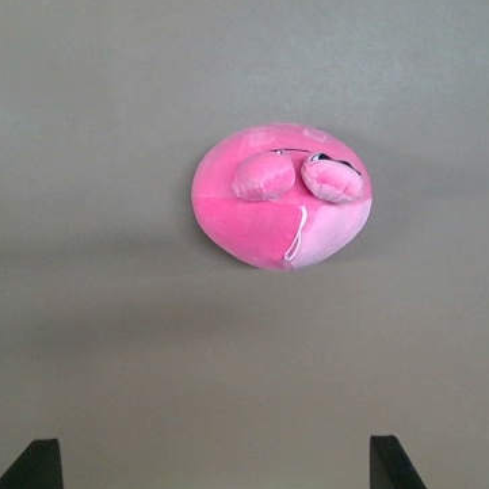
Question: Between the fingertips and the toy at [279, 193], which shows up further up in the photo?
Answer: The toy at [279, 193].

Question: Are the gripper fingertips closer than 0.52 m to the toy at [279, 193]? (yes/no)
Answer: Yes.

